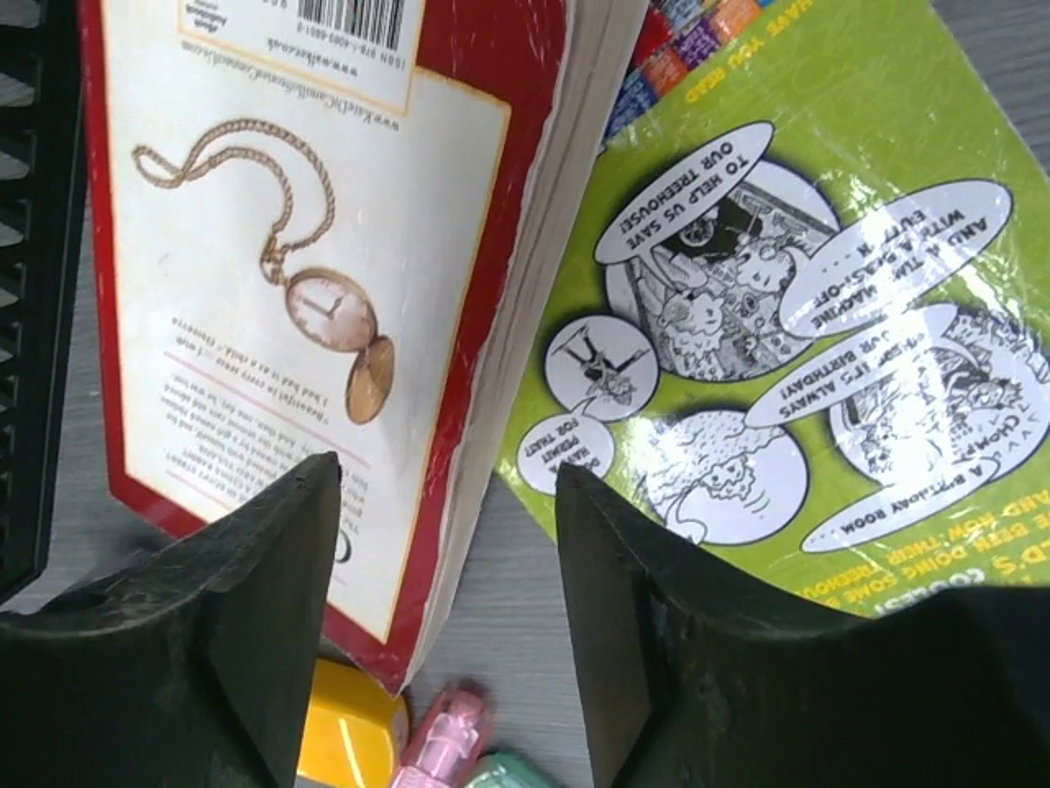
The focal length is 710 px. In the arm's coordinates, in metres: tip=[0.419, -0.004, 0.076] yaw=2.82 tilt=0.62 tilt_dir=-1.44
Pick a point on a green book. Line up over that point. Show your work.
Green book: at (837, 370)
Going straight down, the gripper lands at: (464, 448)
Gap right in the image: about 0.078 m
Gap up in the image: about 0.021 m
Image right, in the arm's axes = (cos(yaw), sin(yaw)) = (cos(2.82), sin(2.82)) = (-0.949, 0.316)
Image up, in the arm's axes = (-sin(yaw), cos(yaw)) = (-0.316, -0.949)
Move = gap right * image right + gap up * image up = 0.078 * (-0.949, 0.316) + 0.021 * (-0.316, -0.949) = (-0.081, 0.005) m
New position = tip + move = (0.419, -0.004) + (-0.081, 0.005) = (0.338, 0.001) m
Distance to move = sqrt((-0.081)^2 + 0.005^2) = 0.081 m
Lined up before moving (within 0.02 m)? 0.081 >= 0.02, so no
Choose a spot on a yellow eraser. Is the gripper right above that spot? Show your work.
Yellow eraser: at (358, 718)
Going straight down, the gripper lands at: (464, 448)
Gap right in the image: about -0.048 m
Gap up in the image: about -0.121 m
Image right, in the arm's axes = (cos(yaw), sin(yaw)) = (cos(2.82), sin(2.82)) = (-0.949, 0.316)
Image up, in the arm's axes = (-sin(yaw), cos(yaw)) = (-0.316, -0.949)
Move = gap right * image right + gap up * image up = -0.048 * (-0.949, 0.316) + (-0.121) * (-0.316, -0.949) = (0.084, 0.100) m
New position = tip + move = (0.419, -0.004) + (0.084, 0.100) = (0.503, 0.096) m
Distance to move = sqrt(0.084^2 + 0.100^2) = 0.131 m
Lined up (within 0.02 m)? 0.131 >= 0.02, so no
